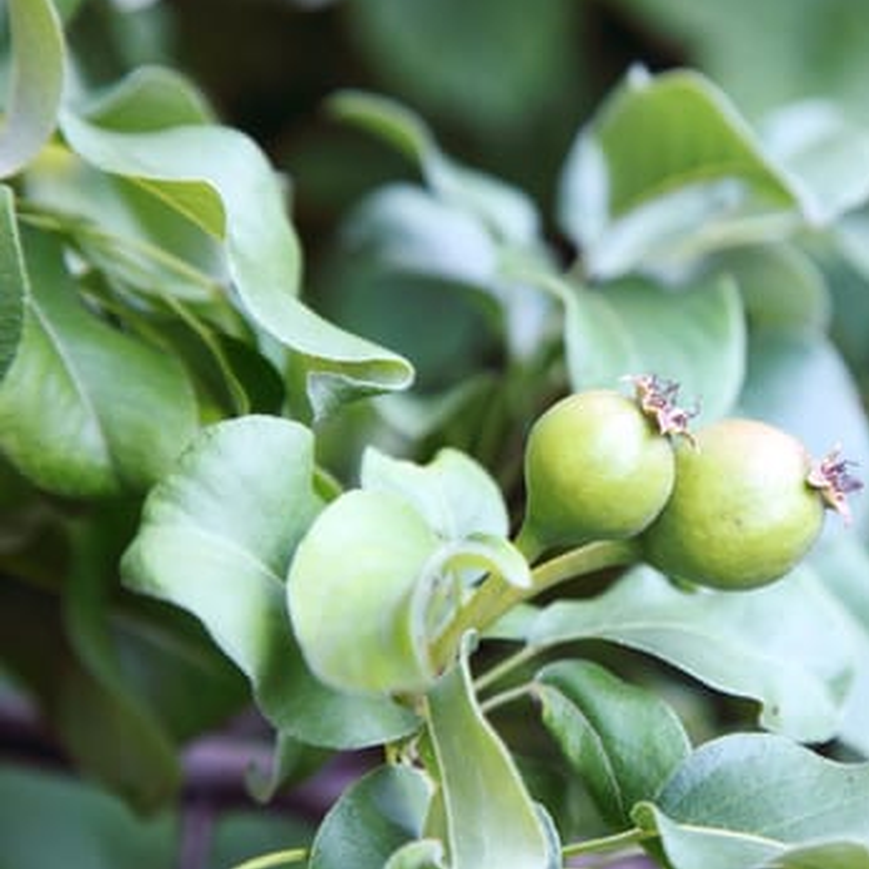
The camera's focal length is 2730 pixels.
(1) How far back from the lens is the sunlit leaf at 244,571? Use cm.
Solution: Around 33.8 cm
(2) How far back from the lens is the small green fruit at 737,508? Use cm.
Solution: Around 33.7 cm
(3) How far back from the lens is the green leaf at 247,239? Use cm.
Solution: Around 36.8 cm
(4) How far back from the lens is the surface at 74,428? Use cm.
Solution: Around 37.0 cm
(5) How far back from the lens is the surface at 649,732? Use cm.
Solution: Around 36.4 cm
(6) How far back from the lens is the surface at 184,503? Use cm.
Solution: Around 33.9 cm
